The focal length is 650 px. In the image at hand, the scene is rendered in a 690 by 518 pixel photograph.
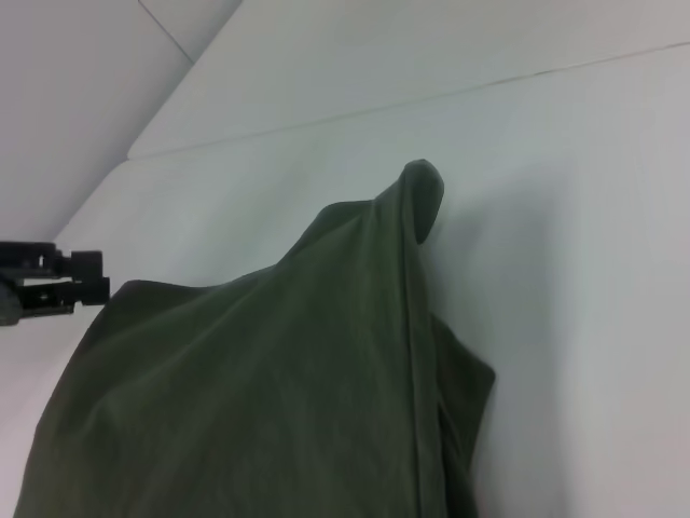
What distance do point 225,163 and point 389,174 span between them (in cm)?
24.3

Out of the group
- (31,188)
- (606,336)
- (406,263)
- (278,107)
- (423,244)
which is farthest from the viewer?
(31,188)

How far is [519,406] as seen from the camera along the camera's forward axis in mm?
278

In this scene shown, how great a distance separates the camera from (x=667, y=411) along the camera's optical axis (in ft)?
0.792

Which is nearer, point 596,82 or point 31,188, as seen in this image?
point 596,82

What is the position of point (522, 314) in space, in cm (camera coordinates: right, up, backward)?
(8.0, -2.5, -30.9)

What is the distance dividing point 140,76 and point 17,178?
220 millimetres

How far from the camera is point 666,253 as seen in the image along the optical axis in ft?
0.938

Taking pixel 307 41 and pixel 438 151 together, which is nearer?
pixel 438 151

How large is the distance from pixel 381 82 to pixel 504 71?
13.1cm

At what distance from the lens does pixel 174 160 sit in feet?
2.427

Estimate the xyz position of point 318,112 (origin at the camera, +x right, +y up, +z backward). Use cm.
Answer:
(-3.0, 13.4, -59.2)

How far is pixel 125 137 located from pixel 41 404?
1.523 ft

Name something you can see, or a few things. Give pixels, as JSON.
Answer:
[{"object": "shirt", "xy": [416, 201]}]

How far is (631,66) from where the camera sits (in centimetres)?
38.1

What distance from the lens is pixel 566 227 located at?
0.329 meters

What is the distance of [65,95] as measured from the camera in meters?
0.847

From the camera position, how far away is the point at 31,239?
0.824m
